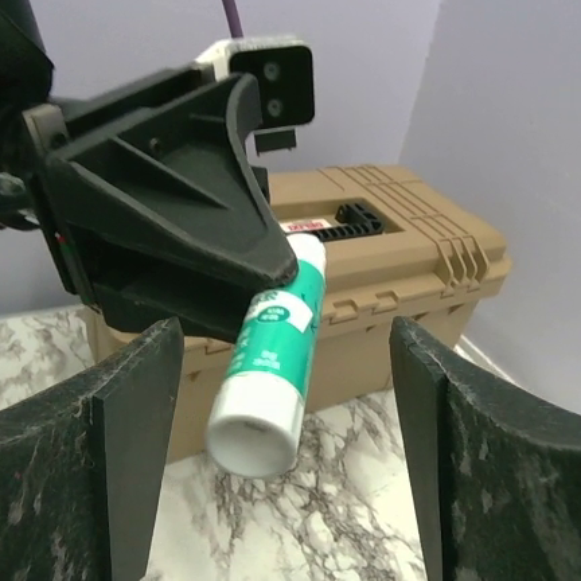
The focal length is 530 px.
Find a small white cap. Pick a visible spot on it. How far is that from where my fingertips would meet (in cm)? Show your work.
Where the fingertips would meet: pixel (284, 331), depth ≈ 14.9 cm
Small white cap: pixel (257, 412), depth ≈ 10.4 cm
Forward = object depth - fingertip depth = 10.4 - 14.9 = -4.5 cm
Right of the fingertips ≈ -0.4 cm
Down from the fingertips ≈ 1.0 cm
Distance = √(forward² + right² + down²) = √((-4.5)² + (-0.4)² + 1.0²) = 4.6 cm
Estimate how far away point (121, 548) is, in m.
0.099
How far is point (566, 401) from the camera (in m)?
0.647
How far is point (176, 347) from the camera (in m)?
0.145
